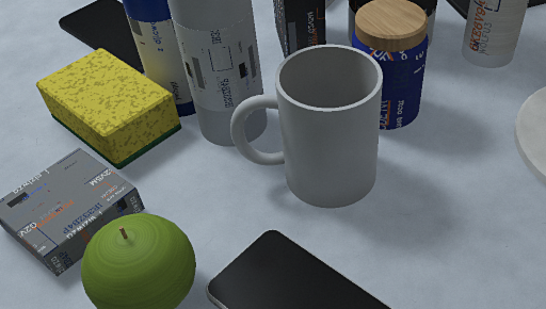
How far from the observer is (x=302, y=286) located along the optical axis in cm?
37.8

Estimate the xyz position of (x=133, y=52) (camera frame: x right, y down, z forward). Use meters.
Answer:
(-0.138, -0.102, 0.588)

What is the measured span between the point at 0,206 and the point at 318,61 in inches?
10.08

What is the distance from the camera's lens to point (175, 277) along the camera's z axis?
34.9 cm

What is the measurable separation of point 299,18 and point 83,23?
25.8 cm

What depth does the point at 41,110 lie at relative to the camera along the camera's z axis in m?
0.548

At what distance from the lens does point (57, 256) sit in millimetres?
403

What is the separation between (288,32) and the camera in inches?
20.26

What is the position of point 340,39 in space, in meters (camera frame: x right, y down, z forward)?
(0.071, -0.120, 0.591)

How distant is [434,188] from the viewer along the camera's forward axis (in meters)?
0.438

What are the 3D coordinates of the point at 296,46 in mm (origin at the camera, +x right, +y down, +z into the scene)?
(23, -100, 526)

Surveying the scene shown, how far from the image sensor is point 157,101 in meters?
0.479

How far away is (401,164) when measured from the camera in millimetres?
459

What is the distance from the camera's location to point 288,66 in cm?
40.9

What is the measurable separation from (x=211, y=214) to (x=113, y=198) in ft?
0.237
